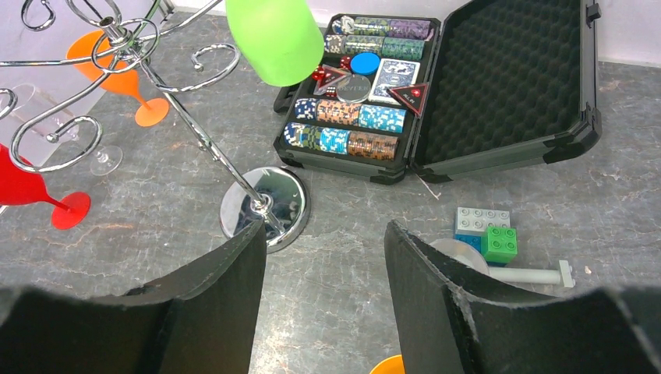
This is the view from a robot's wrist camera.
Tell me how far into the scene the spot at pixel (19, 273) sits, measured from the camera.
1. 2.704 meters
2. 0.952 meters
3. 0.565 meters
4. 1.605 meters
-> 3.
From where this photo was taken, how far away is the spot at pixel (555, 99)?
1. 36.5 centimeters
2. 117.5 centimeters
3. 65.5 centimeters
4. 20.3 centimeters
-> 1.
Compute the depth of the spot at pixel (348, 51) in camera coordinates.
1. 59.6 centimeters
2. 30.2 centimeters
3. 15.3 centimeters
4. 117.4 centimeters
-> 1.
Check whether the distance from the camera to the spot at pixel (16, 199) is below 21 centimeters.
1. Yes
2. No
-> 2.
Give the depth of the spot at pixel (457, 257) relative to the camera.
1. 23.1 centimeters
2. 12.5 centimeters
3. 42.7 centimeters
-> 3.
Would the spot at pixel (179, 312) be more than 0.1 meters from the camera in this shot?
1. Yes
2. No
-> 2.
